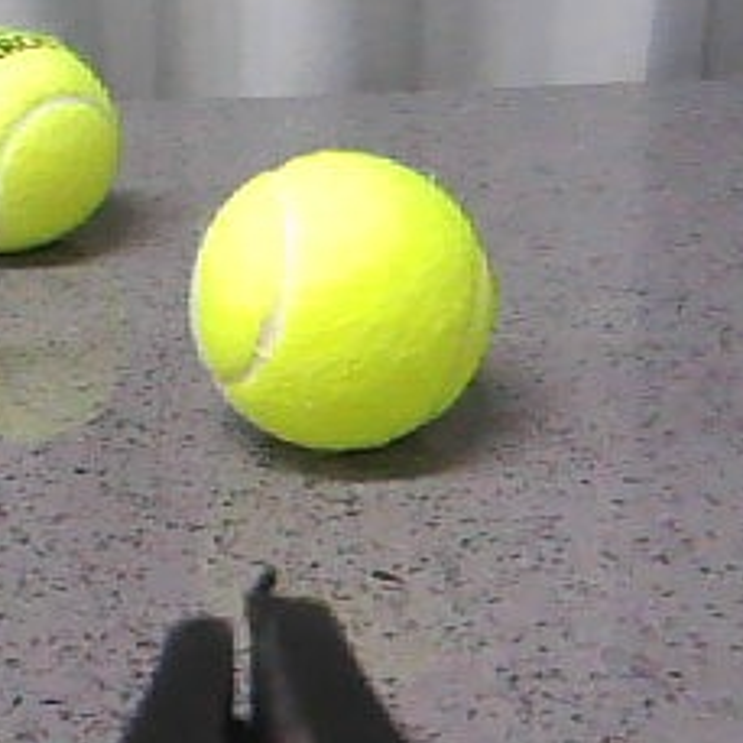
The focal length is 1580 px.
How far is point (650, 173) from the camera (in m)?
0.53
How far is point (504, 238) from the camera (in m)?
0.47
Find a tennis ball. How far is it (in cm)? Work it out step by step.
Location: (345, 296)
Edges: (193, 301), (494, 301)
Apparent size = 494 - 193 = 301 px
Real size ≈ 6.5 cm
Distance from the camera = focal length * real size / apparent size = 1580 * 6.5 / 301 = 34.1 cm
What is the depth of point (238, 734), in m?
0.09
